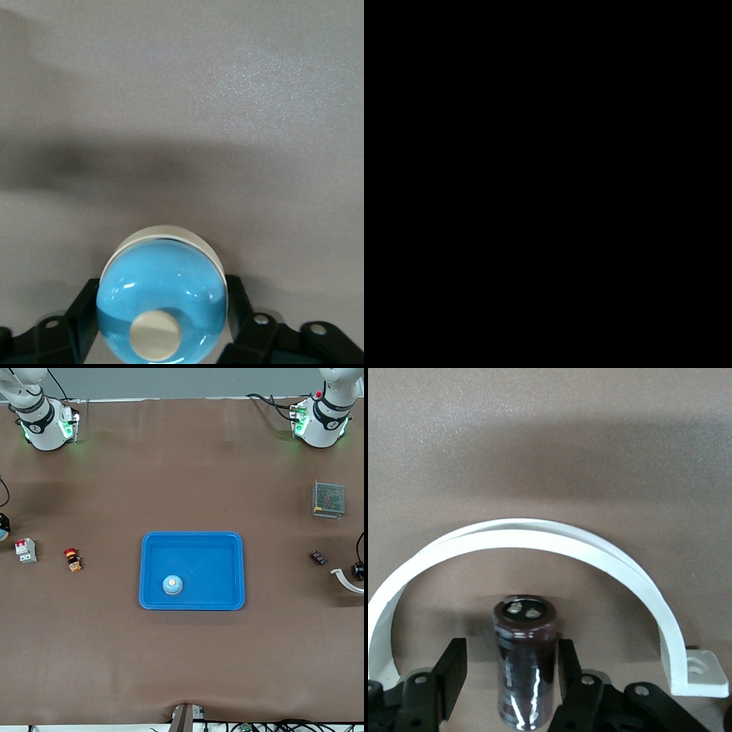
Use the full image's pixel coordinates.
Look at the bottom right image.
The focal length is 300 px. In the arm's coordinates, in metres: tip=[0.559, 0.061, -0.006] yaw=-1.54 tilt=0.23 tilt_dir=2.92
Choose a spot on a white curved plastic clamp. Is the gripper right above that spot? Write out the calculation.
White curved plastic clamp: pixel (512, 535)
Spot straight below the gripper: (511, 664)
Gap right in the picture: about 0.006 m
Gap up in the picture: about 0.081 m
Picture right, in the arm's axes = (cos(yaw), sin(yaw)) = (cos(-1.54), sin(-1.54)) = (0.031, -1.000)
Picture up, in the arm's axes = (-sin(yaw), cos(yaw)) = (1.000, 0.031)
Move = gap right * picture right + gap up * picture up = 0.006 * (0.031, -1.000) + 0.081 * (1.000, 0.031) = (0.081, -0.003) m
Target = tip + move = (0.559, 0.061) + (0.081, -0.003) = (0.640, 0.058) m
Distance to move = sqrt(0.081^2 + (-0.003)^2) = 0.081 m
Lined up (within 0.02 m)? 0.081 >= 0.02, so no
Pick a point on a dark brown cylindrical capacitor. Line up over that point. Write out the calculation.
Dark brown cylindrical capacitor: pixel (526, 664)
Spot straight below the gripper: (511, 664)
Gap right in the picture: about 0.011 m
Gap up in the picture: about 0.020 m
Picture right, in the arm's axes = (cos(yaw), sin(yaw)) = (cos(-1.54), sin(-1.54)) = (0.031, -1.000)
Picture up, in the arm's axes = (-sin(yaw), cos(yaw)) = (1.000, 0.031)
Move = gap right * picture right + gap up * picture up = 0.011 * (0.031, -1.000) + 0.020 * (1.000, 0.031) = (0.020, -0.010) m
Target = tip + move = (0.559, 0.061) + (0.020, -0.010) = (0.579, 0.051) m
Distance to move = sqrt(0.020^2 + (-0.010)^2) = 0.022 m
Lined up already (within 0.02 m)? 0.022 >= 0.02, so no
